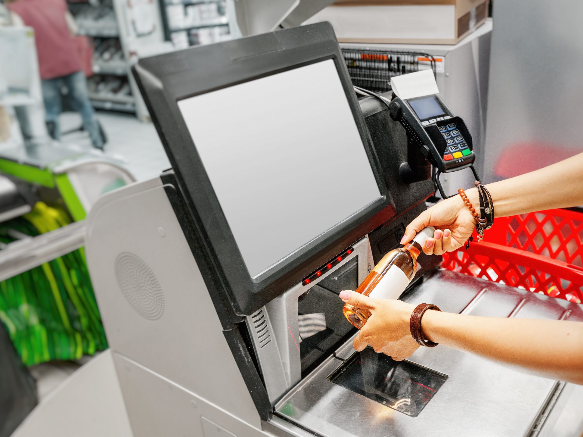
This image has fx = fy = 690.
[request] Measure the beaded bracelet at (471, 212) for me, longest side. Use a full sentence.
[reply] In real life, the beaded bracelet at (471, 212) is about 2.9 in long.
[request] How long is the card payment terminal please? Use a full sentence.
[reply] The actual length of the card payment terminal is close to 6.8 in.
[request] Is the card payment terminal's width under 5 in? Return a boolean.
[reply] true
